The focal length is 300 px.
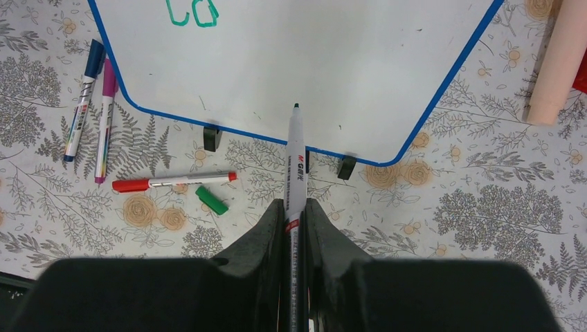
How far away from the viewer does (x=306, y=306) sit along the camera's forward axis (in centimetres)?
9.3

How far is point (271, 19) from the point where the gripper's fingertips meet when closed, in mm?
154

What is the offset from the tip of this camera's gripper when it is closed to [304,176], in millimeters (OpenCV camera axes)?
(5, -15, -8)

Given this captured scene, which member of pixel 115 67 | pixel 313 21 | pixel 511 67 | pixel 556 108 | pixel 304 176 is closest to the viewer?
pixel 304 176

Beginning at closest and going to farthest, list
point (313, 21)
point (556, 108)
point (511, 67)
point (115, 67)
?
point (313, 21), point (115, 67), point (556, 108), point (511, 67)

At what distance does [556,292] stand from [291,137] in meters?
0.414

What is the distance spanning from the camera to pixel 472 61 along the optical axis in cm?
34.5

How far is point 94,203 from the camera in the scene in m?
0.350

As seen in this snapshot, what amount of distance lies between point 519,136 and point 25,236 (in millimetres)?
597

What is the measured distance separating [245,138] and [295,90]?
10.3 centimetres

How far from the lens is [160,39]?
25.4 centimetres

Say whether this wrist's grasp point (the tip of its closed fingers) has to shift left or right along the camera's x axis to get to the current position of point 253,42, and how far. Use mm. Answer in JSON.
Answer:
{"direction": "left", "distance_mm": 35}

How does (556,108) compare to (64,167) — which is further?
(64,167)

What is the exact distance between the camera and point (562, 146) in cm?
35.1

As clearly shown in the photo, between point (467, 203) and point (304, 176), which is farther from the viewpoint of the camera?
point (467, 203)

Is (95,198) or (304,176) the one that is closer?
(304,176)

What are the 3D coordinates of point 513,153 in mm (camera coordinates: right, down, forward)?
(257, -19, 351)

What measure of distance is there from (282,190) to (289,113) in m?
0.099

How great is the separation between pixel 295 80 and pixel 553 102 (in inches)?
11.38

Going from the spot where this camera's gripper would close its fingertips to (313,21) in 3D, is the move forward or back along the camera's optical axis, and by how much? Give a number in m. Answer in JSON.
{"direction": "forward", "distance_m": 0.073}

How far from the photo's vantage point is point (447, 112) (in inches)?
13.71

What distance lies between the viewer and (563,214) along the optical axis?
35.6 cm

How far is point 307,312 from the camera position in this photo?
0.302 ft

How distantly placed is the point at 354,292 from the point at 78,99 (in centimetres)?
41.3

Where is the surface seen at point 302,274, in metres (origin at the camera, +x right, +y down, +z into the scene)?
(0.002, 0.035, 0.100)

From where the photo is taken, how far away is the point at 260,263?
7.4 cm

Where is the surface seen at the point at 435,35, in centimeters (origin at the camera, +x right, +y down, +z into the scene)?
(10.0, -9.7, 21.4)
